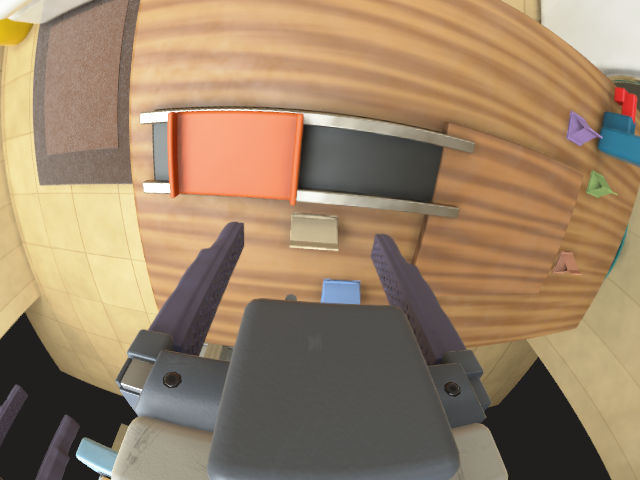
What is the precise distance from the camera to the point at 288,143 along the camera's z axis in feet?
0.915

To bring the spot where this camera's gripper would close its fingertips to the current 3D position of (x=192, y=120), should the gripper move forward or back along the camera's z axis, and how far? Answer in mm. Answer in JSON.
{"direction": "forward", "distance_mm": 91}

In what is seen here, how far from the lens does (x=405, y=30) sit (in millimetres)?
249

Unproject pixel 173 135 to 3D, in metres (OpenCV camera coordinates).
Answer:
(-0.161, -0.115, 0.254)

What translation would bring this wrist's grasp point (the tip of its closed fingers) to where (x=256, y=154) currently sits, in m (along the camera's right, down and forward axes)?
(-0.063, -0.093, 0.114)

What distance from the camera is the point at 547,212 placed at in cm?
34.5

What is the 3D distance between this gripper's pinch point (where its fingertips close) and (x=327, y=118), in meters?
0.171

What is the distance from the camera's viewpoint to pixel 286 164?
0.948 feet

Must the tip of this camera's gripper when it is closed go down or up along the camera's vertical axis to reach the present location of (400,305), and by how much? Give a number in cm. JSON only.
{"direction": "down", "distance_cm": 2.9}

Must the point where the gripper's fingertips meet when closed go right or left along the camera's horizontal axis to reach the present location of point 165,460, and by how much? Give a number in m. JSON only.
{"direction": "left", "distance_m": 0.021}

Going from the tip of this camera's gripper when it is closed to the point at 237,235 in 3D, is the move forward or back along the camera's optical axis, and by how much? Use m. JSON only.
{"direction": "back", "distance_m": 0.022}

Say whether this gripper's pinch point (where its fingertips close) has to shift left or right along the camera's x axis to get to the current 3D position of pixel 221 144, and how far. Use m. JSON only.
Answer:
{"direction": "left", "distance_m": 0.102}

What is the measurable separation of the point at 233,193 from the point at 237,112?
93mm

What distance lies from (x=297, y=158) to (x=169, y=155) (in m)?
0.144

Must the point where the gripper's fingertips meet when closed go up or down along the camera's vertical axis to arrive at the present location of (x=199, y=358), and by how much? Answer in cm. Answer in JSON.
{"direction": "down", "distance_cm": 2.9}

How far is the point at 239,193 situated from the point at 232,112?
9.3 centimetres

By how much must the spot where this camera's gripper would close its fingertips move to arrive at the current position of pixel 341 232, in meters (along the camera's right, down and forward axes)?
(0.036, -0.010, 0.197)

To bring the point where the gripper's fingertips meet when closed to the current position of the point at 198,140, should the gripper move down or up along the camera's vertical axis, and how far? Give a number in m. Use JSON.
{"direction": "up", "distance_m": 0.112}

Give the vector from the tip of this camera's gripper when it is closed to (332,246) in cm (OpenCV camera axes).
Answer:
(2.2, 0.8, 15.7)

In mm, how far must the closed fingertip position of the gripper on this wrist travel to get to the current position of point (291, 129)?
158
